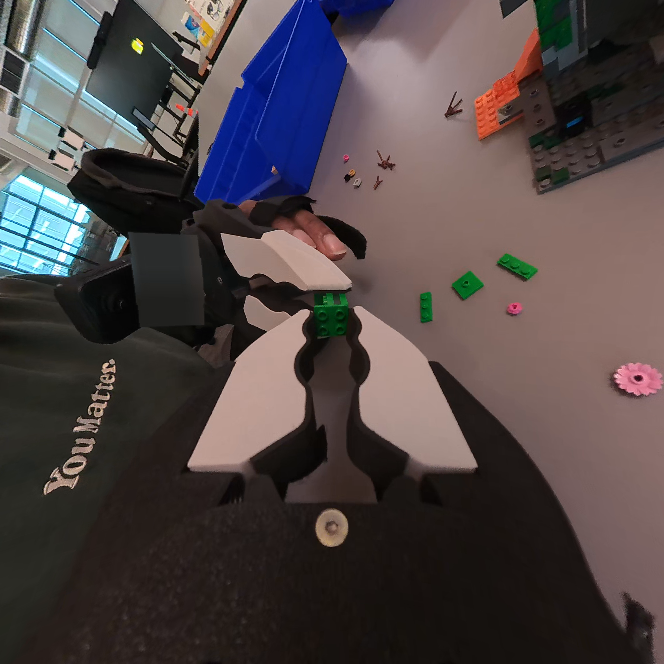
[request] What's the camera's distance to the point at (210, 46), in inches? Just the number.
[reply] 84.0
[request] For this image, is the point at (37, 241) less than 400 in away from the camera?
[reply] yep
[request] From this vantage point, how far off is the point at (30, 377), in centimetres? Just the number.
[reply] 22.6
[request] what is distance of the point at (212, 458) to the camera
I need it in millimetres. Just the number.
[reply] 65
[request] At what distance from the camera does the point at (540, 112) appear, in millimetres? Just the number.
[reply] 203
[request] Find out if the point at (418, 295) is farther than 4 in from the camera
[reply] yep
